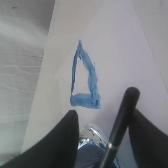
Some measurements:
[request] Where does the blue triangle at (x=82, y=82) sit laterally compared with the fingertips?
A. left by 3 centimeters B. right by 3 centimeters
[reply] A
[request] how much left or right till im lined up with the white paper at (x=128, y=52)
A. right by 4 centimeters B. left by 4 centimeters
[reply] A
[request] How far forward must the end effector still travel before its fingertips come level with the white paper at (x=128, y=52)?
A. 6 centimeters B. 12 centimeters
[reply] B
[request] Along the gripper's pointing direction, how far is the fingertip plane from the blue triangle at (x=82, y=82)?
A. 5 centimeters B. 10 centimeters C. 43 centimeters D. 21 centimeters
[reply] D
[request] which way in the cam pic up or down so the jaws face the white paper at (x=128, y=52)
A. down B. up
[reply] B
